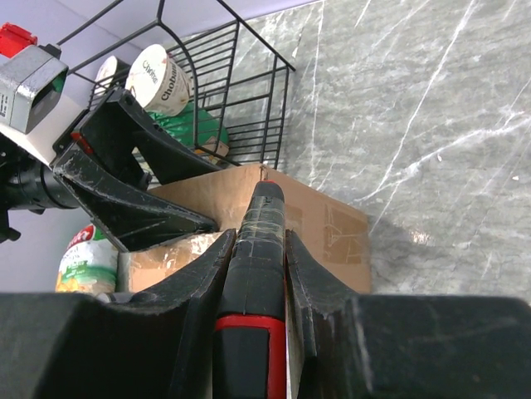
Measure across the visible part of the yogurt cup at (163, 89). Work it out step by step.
True span ≈ 9.7 cm
Edge pixels: (137, 59), (181, 110)
Apparent span = √((181 - 137)² + (110 - 59)²) = 67 px
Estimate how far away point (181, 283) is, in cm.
8.6
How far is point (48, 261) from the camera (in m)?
0.80
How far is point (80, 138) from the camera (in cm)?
24.5
